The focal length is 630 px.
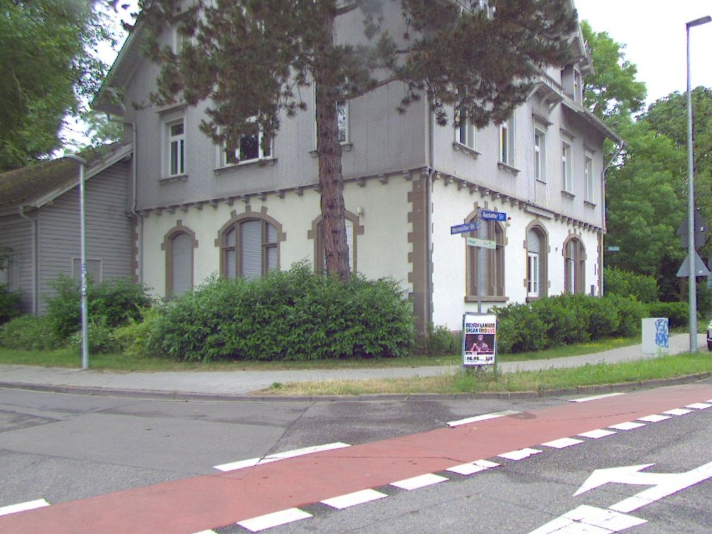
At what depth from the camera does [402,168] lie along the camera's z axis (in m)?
16.8

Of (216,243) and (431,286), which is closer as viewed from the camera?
(431,286)

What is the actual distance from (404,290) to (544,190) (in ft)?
30.4

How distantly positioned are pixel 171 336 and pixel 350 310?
401cm

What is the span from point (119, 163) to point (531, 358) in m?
17.2

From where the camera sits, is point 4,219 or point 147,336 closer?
point 147,336

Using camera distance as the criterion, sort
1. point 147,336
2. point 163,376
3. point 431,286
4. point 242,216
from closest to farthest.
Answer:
point 163,376, point 147,336, point 431,286, point 242,216

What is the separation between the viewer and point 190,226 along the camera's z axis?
73.0ft

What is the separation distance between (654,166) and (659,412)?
115 ft

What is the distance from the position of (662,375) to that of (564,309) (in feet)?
20.1

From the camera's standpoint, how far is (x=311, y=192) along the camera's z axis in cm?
1897

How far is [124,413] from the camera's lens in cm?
900

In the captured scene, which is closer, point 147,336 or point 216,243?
point 147,336

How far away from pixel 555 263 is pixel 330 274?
12.9 m

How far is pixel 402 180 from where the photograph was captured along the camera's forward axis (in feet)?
55.8

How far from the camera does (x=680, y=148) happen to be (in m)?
39.6

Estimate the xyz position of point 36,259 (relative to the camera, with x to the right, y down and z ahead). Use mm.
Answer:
(-10819, -243, 21614)

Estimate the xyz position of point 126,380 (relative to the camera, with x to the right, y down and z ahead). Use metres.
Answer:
(-4.31, 2.05, 11.82)

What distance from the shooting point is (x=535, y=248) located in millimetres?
23411

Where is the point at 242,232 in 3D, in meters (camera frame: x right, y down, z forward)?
(-3.76, -1.09, 20.96)

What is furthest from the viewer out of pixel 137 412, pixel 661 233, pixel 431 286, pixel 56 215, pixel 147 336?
pixel 661 233

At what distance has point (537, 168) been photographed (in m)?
22.6

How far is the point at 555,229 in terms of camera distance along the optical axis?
2448cm
